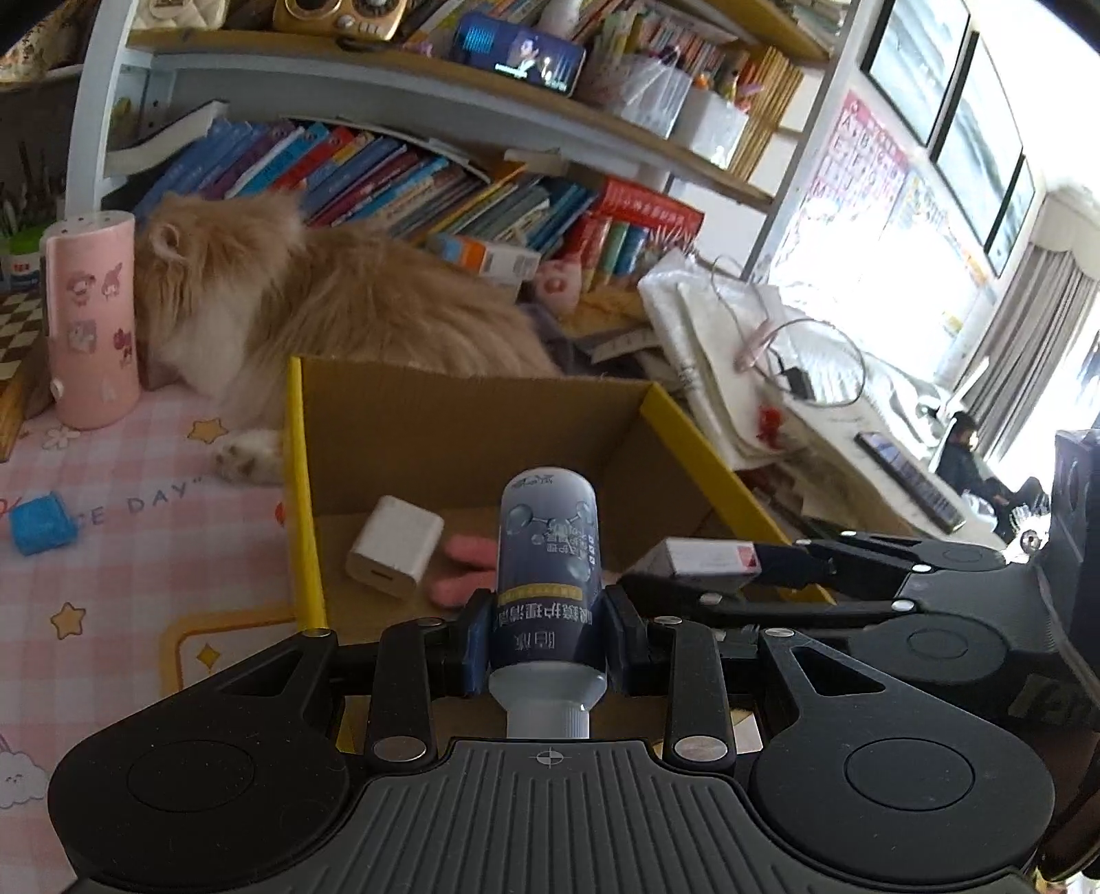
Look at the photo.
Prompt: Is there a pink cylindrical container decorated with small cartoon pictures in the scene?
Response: Yes, there is.

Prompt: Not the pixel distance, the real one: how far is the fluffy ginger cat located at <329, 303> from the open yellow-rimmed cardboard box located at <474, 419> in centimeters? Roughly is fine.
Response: 18cm.

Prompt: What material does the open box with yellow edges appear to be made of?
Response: Cardboard.

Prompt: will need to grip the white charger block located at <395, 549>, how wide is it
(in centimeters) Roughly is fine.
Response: 4cm.

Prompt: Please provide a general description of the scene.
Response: A black gripper holds an upside-down bottle with a dark label over an open box on a cluttered desk. A fluffy ginger cat rests behind the box, next to a pink cylindrical container. Shelves filled with books stand in the background, with posters and framed pictures on the wall to the right.

